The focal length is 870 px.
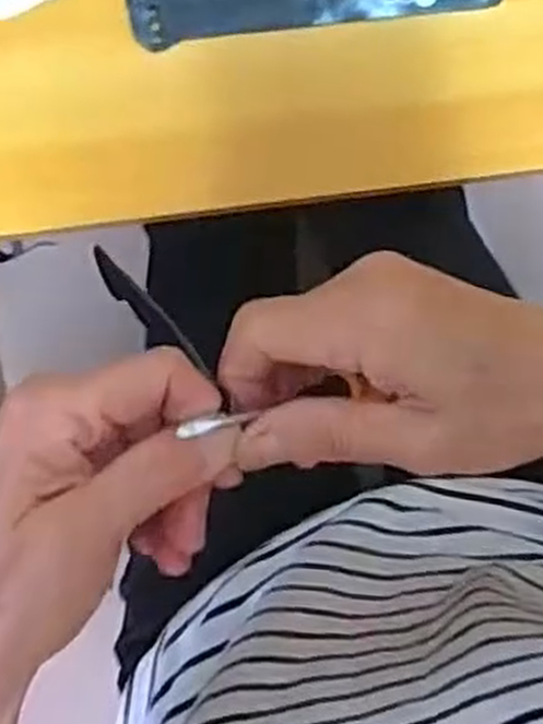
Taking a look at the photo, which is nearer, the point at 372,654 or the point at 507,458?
the point at 507,458

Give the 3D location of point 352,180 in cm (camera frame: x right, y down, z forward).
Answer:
(4.4, -9.9, 46.3)

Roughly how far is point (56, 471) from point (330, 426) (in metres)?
0.08

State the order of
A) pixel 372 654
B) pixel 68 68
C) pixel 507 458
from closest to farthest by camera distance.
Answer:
pixel 507 458, pixel 372 654, pixel 68 68

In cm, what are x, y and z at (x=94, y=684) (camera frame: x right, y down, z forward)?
(-10.1, 18.5, 56.4)

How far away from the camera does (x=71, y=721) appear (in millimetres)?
557

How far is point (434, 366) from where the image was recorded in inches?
9.78

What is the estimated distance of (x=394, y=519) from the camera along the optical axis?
45.8 cm

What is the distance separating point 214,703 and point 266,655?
3.2 cm

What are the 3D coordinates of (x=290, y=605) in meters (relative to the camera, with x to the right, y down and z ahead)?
(0.010, 0.102, 0.398)

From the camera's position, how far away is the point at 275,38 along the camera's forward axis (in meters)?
0.44

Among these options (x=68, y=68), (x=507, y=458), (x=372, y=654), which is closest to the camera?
(x=507, y=458)

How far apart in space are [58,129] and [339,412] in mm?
278

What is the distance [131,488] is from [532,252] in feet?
2.51

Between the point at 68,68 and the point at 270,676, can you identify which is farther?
the point at 68,68

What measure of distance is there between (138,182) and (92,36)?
0.279 ft

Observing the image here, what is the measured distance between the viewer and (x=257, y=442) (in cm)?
26.6

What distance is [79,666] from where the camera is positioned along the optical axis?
22.29 inches

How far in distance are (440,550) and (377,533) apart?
33 millimetres

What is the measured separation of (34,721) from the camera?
0.56 m

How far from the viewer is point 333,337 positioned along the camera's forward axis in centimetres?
25.5

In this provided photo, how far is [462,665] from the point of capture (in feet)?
1.03
